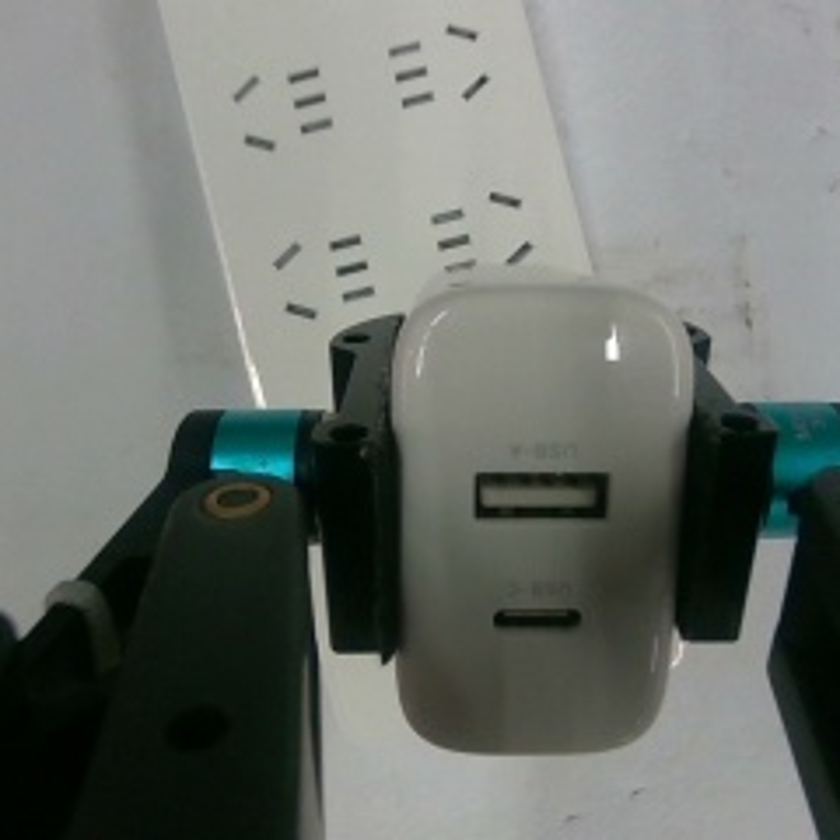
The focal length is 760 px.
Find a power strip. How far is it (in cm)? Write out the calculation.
Location: (365, 106)
Endpoints: (213, 210), (549, 128)
Apparent size = sqrt((549 - 213)**2 + (210 - 128)**2) = 346 px
Real size ~ 8.2 cm
Distance from the camera = focal length * real size / apparent size = 760 * 8.2 / 346 = 18.0 cm
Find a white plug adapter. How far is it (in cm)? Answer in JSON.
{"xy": [540, 407], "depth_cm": 8.7}
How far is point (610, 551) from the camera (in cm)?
9.0
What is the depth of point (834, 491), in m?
0.078
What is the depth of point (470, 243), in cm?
18.0
